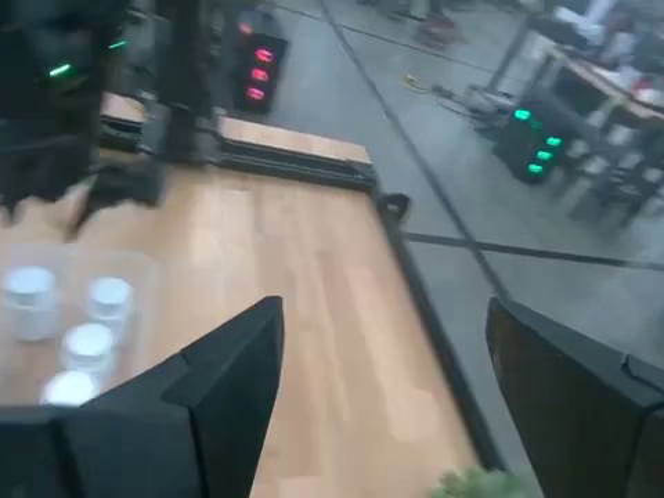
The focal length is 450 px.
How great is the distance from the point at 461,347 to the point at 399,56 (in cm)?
398.0

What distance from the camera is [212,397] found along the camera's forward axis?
0.06 m

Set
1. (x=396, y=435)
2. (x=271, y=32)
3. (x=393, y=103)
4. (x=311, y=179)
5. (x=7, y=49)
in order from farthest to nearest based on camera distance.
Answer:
1. (x=393, y=103)
2. (x=271, y=32)
3. (x=311, y=179)
4. (x=396, y=435)
5. (x=7, y=49)

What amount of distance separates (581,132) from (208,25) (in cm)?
344.0

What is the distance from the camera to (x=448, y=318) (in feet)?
6.92

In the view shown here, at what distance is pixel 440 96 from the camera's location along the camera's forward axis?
14.790 ft

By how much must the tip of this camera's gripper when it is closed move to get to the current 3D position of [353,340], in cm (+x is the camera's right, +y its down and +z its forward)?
(1.7, 10.8, 50.2)

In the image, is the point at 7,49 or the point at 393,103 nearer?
the point at 7,49

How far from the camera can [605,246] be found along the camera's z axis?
3212 mm

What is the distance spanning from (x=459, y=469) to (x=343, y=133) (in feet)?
9.56

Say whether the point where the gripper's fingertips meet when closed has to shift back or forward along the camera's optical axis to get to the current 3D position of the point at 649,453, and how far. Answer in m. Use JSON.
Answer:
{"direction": "back", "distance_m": 0.051}

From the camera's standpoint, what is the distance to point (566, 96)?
3491 millimetres

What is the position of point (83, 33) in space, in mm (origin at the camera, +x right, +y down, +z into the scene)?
(-162, -141, 292)

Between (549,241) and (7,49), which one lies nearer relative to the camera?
(7,49)

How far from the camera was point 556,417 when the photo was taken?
0.08 metres

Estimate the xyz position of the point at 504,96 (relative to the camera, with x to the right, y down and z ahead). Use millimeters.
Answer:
(1786, -1582, 4553)

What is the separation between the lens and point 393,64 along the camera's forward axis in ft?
15.77

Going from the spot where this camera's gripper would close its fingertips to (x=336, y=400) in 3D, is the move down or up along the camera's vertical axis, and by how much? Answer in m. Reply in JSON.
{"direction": "down", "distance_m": 0.163}

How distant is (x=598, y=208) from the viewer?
354.6cm

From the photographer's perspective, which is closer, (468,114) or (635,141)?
(635,141)

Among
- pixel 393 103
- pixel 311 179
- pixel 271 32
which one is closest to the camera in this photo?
pixel 311 179

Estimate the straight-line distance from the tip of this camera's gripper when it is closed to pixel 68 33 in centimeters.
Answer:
29.0

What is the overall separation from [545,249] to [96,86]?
303.7 centimetres

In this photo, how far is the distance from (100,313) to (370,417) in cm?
31.8

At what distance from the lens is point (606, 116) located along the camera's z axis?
128.85 inches

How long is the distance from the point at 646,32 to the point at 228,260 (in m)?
4.19

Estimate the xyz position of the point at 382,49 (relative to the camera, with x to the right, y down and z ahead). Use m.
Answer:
(0.576, -2.263, 5.011)
